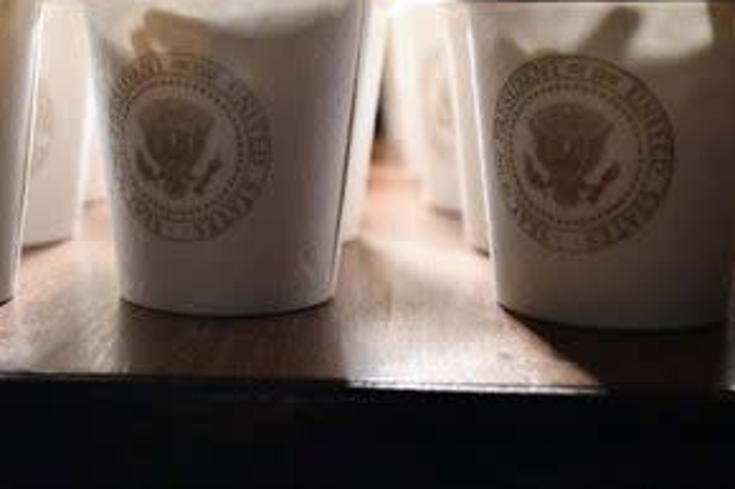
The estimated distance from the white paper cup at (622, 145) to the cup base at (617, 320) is 0.045 m.
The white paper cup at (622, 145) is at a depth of 0.425 m.
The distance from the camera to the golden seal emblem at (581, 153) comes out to 0.427 m.
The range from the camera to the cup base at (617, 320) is 0.436 m.
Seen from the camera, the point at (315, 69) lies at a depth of 0.444 m.
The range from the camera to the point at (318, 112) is 0.449 m.
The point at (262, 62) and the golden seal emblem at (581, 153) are 0.082 m apart.
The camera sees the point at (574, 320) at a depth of 0.439 m.
